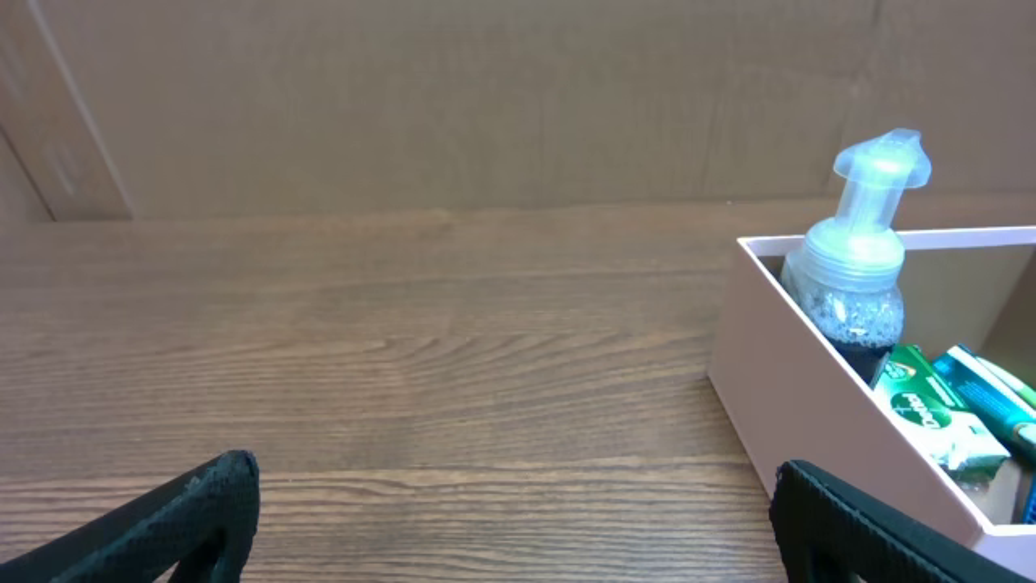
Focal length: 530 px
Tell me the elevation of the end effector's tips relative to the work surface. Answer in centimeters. 16.0
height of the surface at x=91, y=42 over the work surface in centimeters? 18.8
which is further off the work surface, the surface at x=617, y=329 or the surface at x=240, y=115 surface at x=240, y=115
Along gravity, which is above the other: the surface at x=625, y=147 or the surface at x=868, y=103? surface at x=868, y=103
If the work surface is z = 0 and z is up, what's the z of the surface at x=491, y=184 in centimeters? 2.8
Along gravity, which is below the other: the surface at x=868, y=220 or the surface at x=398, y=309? surface at x=398, y=309
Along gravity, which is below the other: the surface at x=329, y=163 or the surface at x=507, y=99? surface at x=329, y=163
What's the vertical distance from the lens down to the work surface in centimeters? 23.9
